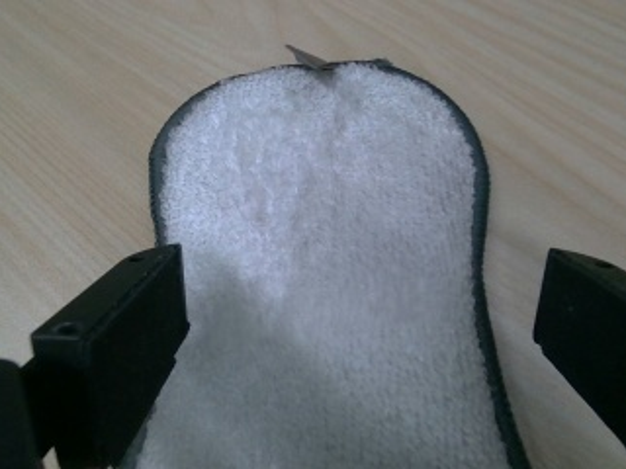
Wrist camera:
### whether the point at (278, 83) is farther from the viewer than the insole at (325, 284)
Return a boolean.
True

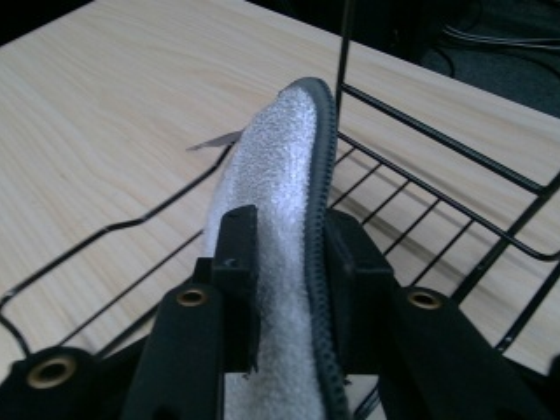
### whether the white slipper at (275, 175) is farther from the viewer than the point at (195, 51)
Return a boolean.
False

